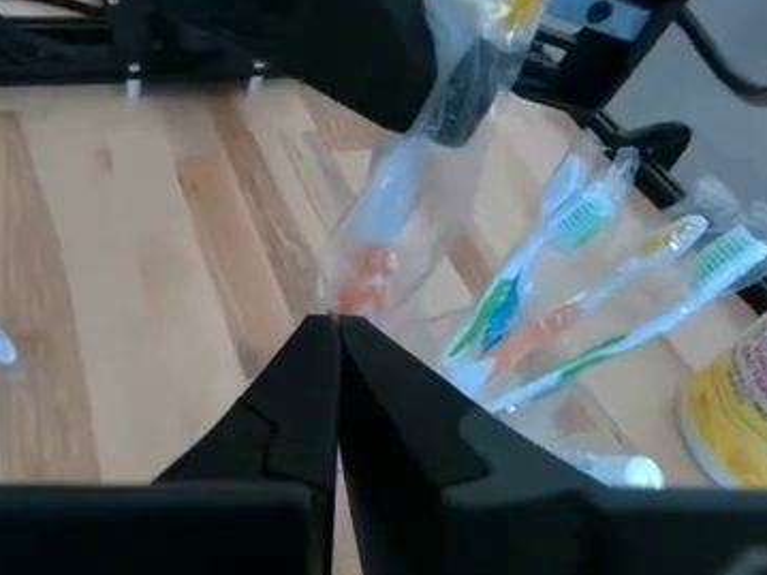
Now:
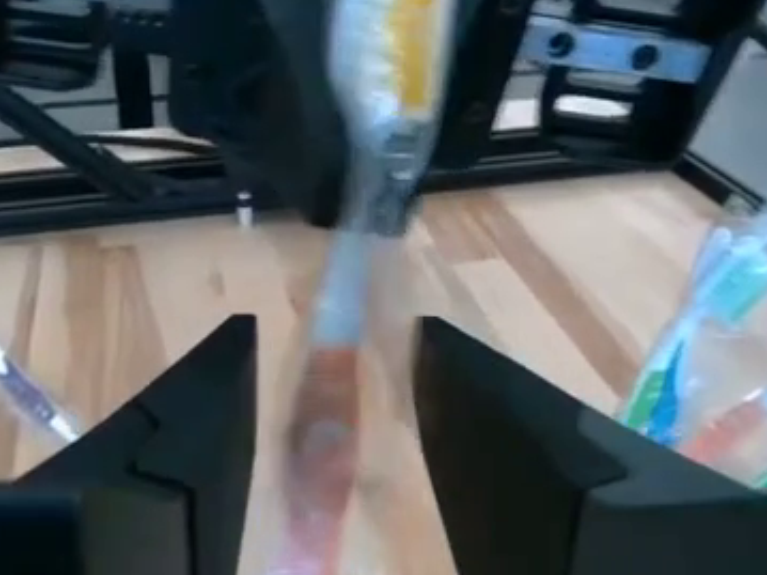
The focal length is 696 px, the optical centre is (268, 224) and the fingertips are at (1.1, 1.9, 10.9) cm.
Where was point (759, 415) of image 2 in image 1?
[577, 315]
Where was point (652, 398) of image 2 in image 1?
[499, 300]
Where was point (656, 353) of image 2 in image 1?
[508, 263]
